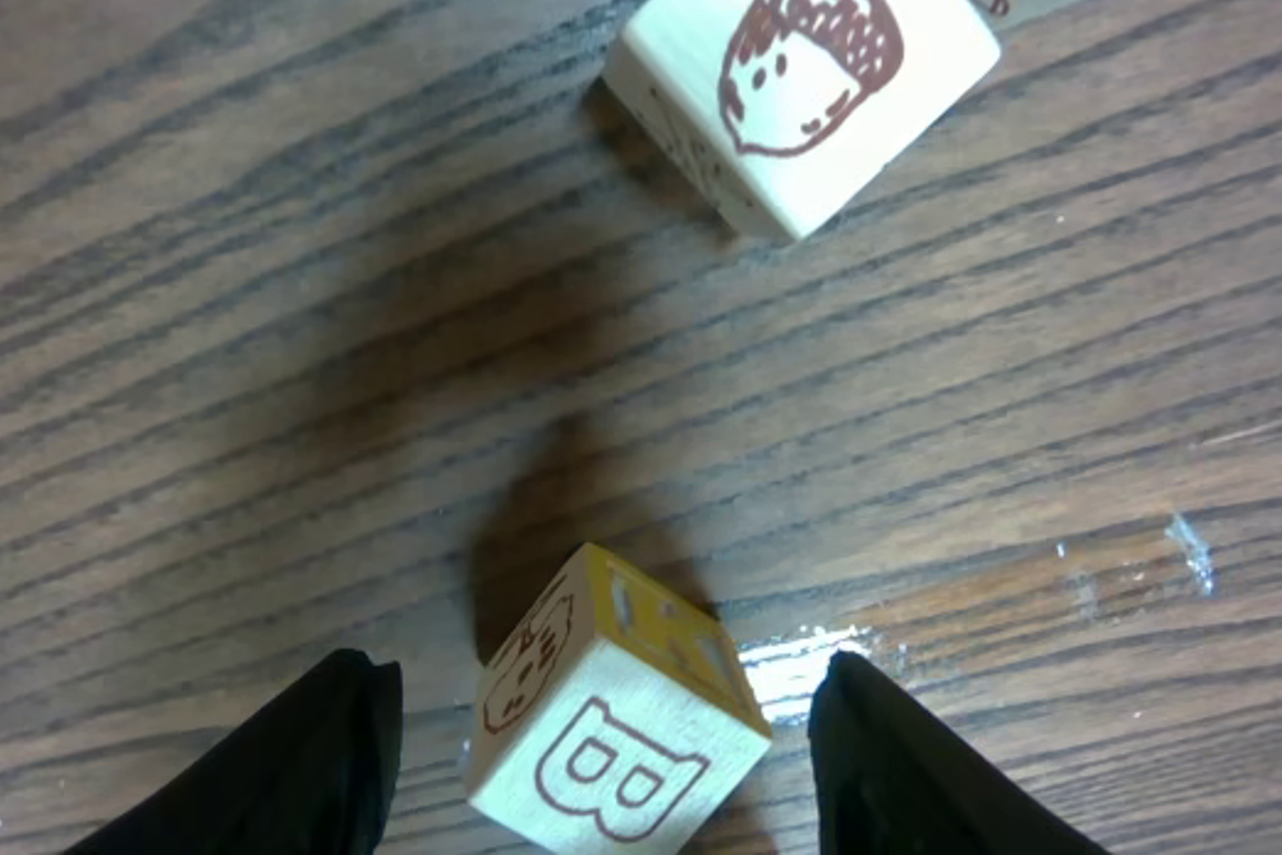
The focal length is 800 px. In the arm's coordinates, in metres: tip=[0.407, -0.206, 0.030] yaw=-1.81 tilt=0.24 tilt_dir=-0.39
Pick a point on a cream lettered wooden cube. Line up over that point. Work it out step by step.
Cream lettered wooden cube: at (620, 740)
Spot straight below the gripper: (568, 676)
Error right in the image ~ 0.006 m
Error up in the image ~ -0.009 m
Image right, in the arm's axes = (cos(yaw), sin(yaw)) = (cos(-1.81), sin(-1.81)) = (-0.237, -0.972)
Image up, in the arm's axes = (-sin(yaw), cos(yaw)) = (0.972, -0.237)
Move = error right * image right + error up * image up = 0.006 * (-0.237, -0.972) + (-0.009) * (0.972, -0.237) = (-0.010, -0.004) m
New position = tip + move = (0.407, -0.206) + (-0.010, -0.004) = (0.397, -0.210) m
Length of the move = sqrt((-0.010)**2 + (-0.004)**2) = 0.011 m
Lined up before the move (within 0.02 m)? 0.011 < 0.02, so yes
